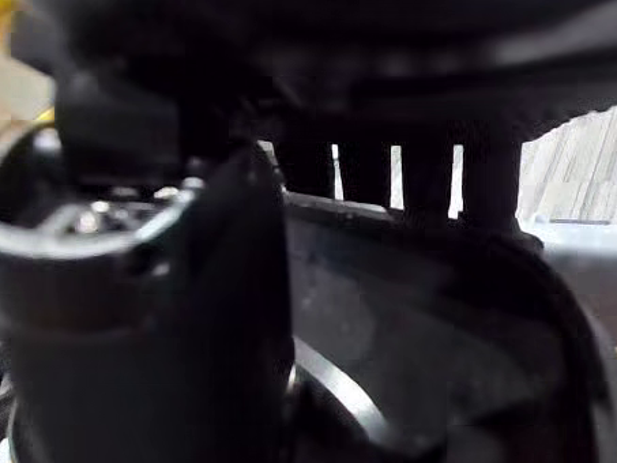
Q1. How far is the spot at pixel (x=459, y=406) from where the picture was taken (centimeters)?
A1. roughly 7.1 centimeters

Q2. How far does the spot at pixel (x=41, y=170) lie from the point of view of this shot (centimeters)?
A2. roughly 5.6 centimeters

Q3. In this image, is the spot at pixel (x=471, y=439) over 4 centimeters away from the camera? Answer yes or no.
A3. yes

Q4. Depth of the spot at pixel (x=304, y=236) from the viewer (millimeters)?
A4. roughly 97 millimeters

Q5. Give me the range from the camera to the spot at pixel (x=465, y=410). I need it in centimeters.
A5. roughly 7.0 centimeters

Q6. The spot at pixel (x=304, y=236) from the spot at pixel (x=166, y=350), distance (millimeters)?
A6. roughly 51 millimeters

